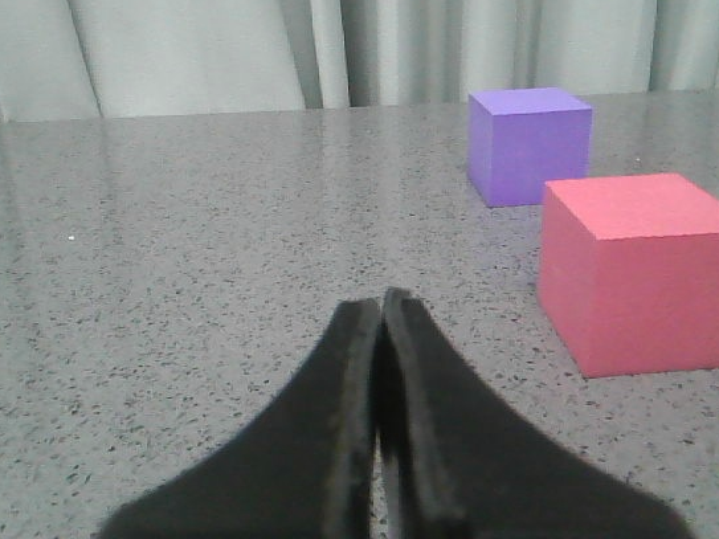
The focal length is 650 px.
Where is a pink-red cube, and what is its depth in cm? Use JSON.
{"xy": [646, 270], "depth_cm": 23.3}
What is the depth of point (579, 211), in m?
0.251
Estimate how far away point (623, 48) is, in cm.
65.6
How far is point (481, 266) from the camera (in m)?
0.333
